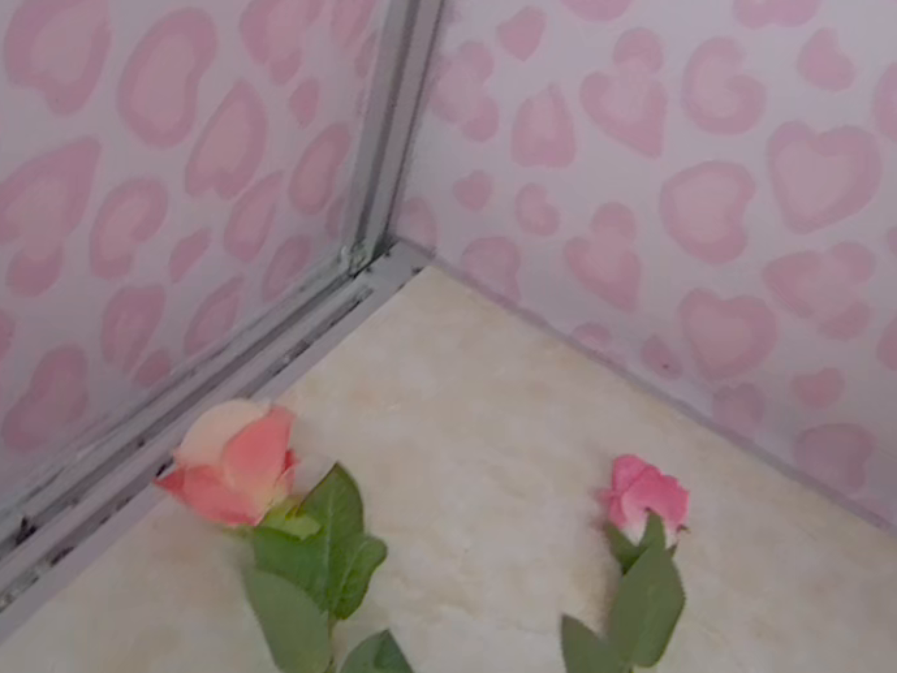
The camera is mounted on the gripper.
Operator: I'm about to grab the bloom at <225, 480>. How wide is it?
1) 27 cm 2) 6 cm 3) 13 cm 4) 3 cm
Robot: 2)
Operator: Camera-to-bloom at <225, 480> range?
1) 105 cm 2) 44 cm 3) 68 cm 4) 162 cm
Robot: 2)
Operator: Along the viewing direction, how far away is the pink rosebud at <642, 491>?
1) 53 cm 2) 27 cm 3) 106 cm
Robot: 1)
